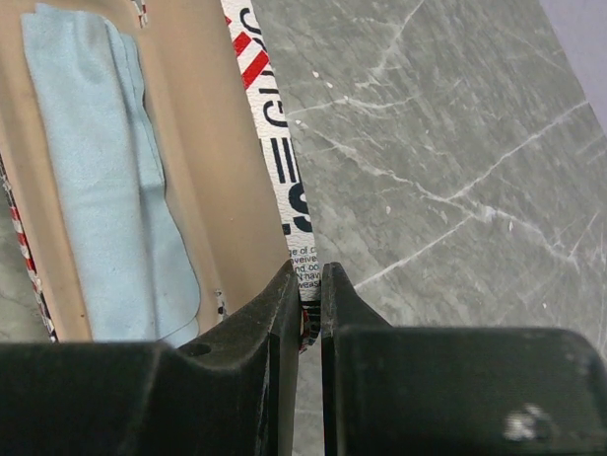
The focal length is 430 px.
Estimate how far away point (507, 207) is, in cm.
35.6
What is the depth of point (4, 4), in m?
0.15
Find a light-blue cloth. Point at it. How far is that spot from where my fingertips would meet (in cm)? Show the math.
Where the fingertips would meet: pixel (314, 271), depth ~ 14.9 cm
Light-blue cloth: pixel (139, 283), depth ~ 15.5 cm
Ahead = object depth - fingertip depth = 15.5 - 14.9 = 0.6 cm
Right of the fingertips ~ -6.4 cm
Down from the fingertips ~ 0.6 cm
Total distance = sqrt(ahead**2 + right**2 + down**2) = sqrt(0.6**2 + (-6.4)**2 + 0.6**2) = 6.5 cm
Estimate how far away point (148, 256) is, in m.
0.16
